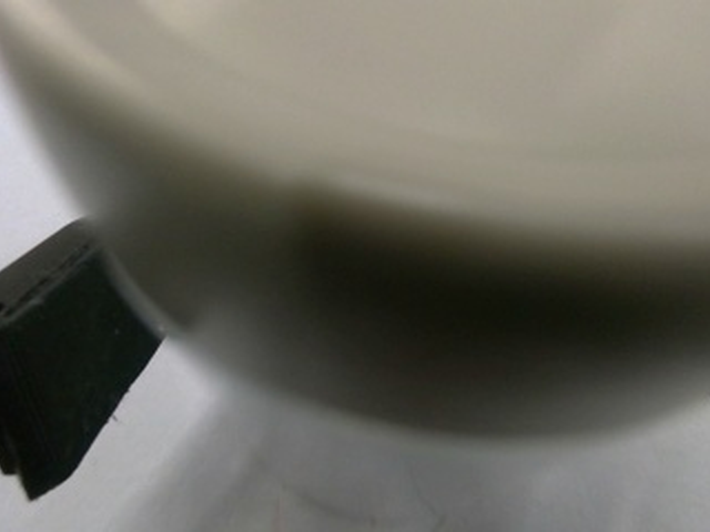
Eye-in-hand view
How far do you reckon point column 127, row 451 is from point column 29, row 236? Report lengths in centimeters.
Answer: Approximately 8 cm.
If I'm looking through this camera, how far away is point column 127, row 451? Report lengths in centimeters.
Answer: Approximately 12 cm.
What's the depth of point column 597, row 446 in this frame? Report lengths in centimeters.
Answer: Approximately 12 cm.
